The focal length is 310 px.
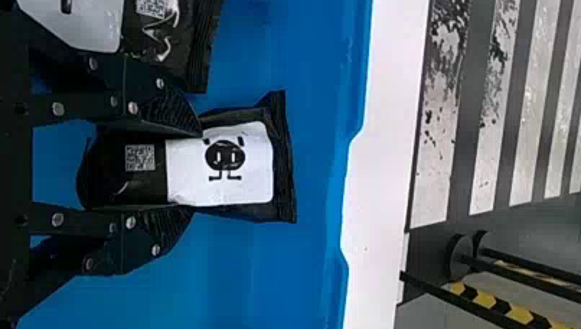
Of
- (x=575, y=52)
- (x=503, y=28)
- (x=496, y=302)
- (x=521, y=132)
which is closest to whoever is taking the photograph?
(x=496, y=302)

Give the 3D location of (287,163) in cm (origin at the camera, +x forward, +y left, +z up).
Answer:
(21.2, 0.2, 0.1)

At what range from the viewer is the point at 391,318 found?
373 millimetres

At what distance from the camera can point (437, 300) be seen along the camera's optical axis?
2029 millimetres

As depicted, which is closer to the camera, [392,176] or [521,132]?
[392,176]

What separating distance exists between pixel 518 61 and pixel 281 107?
113.58 inches

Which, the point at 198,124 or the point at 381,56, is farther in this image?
the point at 381,56

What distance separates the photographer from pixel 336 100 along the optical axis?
18.9 cm

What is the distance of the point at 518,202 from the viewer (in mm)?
2733

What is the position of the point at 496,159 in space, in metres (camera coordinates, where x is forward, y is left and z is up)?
(2.345, -1.574, 0.039)

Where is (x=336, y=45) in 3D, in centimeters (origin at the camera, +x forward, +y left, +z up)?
(18.9, -2.8, 7.3)

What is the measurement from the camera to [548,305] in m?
1.873

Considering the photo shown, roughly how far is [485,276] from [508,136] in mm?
1099

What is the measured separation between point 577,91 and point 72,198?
4.708 m

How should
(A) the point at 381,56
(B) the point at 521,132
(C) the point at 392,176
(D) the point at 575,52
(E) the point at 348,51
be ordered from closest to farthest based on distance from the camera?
(E) the point at 348,51, (A) the point at 381,56, (C) the point at 392,176, (B) the point at 521,132, (D) the point at 575,52

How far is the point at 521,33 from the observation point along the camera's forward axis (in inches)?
92.20

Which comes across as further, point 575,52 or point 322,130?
point 575,52

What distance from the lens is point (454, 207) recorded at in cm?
203.3

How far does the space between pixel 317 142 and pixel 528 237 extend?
371.5cm

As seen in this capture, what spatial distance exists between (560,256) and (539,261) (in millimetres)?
821

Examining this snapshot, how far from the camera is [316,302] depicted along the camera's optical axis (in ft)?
0.654

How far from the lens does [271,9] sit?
0.226 m

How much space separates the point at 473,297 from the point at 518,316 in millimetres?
250
